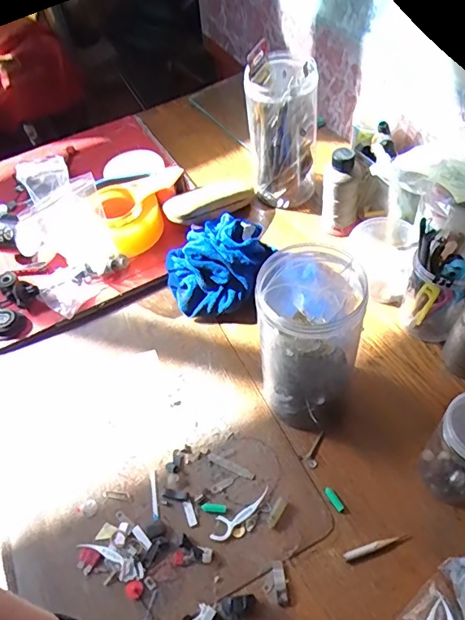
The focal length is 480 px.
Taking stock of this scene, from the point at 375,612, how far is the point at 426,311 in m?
0.314

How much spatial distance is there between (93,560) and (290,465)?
0.719ft

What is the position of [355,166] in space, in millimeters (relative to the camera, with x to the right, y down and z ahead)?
(167, -194, 646)

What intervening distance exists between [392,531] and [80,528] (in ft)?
1.023

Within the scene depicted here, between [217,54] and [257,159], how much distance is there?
1.836 feet

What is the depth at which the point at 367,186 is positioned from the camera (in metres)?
0.678

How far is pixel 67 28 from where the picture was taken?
1510mm

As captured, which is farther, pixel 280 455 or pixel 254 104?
pixel 254 104

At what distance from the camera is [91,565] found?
1.526 ft

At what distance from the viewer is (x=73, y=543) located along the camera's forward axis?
18.76 inches

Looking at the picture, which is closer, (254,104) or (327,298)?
(327,298)

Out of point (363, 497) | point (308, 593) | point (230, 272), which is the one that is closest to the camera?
point (308, 593)

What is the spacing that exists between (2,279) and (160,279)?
0.737 feet

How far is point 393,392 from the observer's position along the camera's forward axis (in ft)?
1.815

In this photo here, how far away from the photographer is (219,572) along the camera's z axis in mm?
459

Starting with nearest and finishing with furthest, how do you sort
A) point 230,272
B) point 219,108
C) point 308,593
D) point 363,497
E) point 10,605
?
1. point 10,605
2. point 308,593
3. point 363,497
4. point 230,272
5. point 219,108

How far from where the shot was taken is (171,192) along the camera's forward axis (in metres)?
0.736

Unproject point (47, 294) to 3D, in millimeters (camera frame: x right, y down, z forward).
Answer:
(-265, -22, 684)

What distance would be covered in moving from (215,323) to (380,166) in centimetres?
29.5

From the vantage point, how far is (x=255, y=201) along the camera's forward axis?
2.536 ft

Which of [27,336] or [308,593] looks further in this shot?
[27,336]

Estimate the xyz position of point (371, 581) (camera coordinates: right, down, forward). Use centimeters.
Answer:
(12.8, 25.0, 44.1)

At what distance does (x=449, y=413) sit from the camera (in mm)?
414
